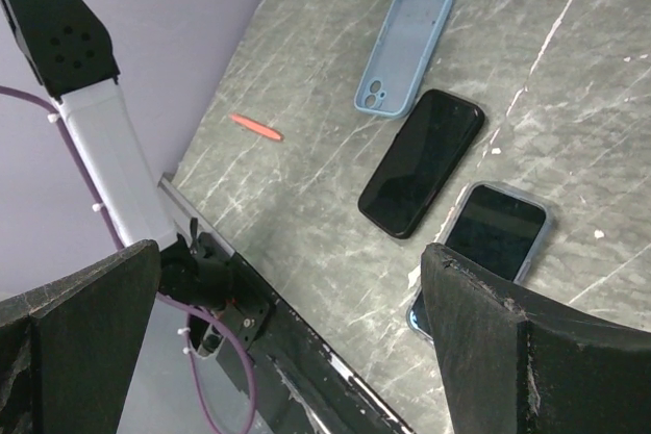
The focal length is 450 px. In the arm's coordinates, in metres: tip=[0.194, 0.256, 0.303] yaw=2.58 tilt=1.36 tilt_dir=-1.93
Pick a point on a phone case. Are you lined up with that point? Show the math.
Phone case: at (502, 187)
Spot straight below the gripper: (559, 328)
Error right in the image ≈ -0.021 m
Error up in the image ≈ 0.124 m
Image right, in the arm's axes = (cos(yaw), sin(yaw)) = (cos(2.58), sin(2.58)) = (-0.846, 0.533)
Image up, in the arm's axes = (-sin(yaw), cos(yaw)) = (-0.533, -0.846)
Move = error right × image right + error up × image up = -0.021 × (-0.846, 0.533) + 0.124 × (-0.533, -0.846) = (-0.048, -0.116) m
Target = tip + move = (0.194, 0.256) + (-0.048, -0.116) = (0.146, 0.140) m
Distance to move = √((-0.048)² + (-0.116)²) = 0.126 m
Lined up (within 0.02 m)? 0.126 ≥ 0.02, so no
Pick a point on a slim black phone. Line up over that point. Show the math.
Slim black phone: at (432, 143)
Spot straight below the gripper: (559, 328)
Error right in the image ≈ -0.075 m
Error up in the image ≈ 0.185 m
Image right, in the arm's axes = (cos(yaw), sin(yaw)) = (cos(2.58), sin(2.58)) = (-0.846, 0.533)
Image up, in the arm's axes = (-sin(yaw), cos(yaw)) = (-0.533, -0.846)
Move = error right × image right + error up × image up = -0.075 × (-0.846, 0.533) + 0.185 × (-0.533, -0.846) = (-0.035, -0.196) m
Target = tip + move = (0.194, 0.256) + (-0.035, -0.196) = (0.159, 0.060) m
Distance to move = √((-0.035)² + (-0.196)²) = 0.199 m
Already lined up (within 0.02 m)? 0.199 ≥ 0.02, so no
